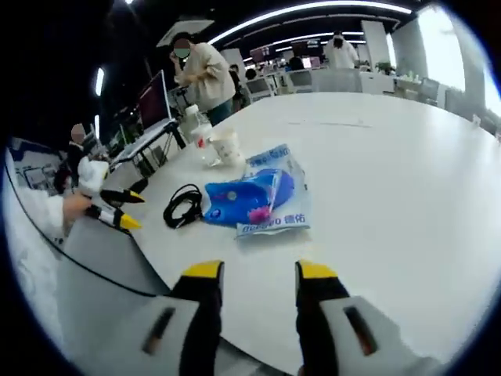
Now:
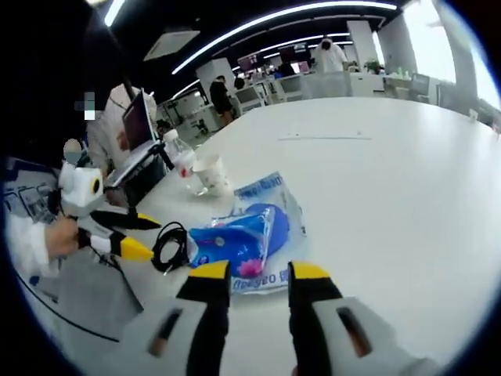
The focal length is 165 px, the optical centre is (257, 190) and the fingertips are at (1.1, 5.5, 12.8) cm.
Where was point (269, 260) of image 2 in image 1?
[275, 210]
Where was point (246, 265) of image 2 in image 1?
[256, 211]
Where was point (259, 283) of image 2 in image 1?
[266, 226]
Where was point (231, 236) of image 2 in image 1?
[243, 190]
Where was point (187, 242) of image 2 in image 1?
[201, 198]
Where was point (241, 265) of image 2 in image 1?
[251, 211]
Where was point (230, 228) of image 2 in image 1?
[243, 182]
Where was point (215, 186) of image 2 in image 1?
[229, 156]
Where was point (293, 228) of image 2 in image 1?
[297, 186]
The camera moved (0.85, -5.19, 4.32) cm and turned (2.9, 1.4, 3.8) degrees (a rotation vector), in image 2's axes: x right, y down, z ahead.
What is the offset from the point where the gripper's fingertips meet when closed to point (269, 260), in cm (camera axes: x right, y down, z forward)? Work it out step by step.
Match in image 1: (275, 210)
Lens distortion: too large to triangulate
Estimated depth: about 21.1 cm
Right of the camera: about 1.6 cm
Down from the camera: about 9.6 cm
Offset = (right, down, depth) - fingertips = (1.6, 9.6, 21.1) - (1.1, 5.5, 12.8) = (0.5, 4.1, 8.3) cm
Between the fingers? no
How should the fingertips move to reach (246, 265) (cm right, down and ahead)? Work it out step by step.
Match in image 1: (256, 211)
Lens distortion: too large to triangulate
Estimated depth: about 19.2 cm
Right of the camera: about -1.3 cm
Down from the camera: about 9.5 cm
Offset = (right, down, depth) - fingertips = (-1.3, 9.5, 19.2) - (1.1, 5.5, 12.8) = (-2.4, 4.0, 6.4) cm
Between the fingers? no
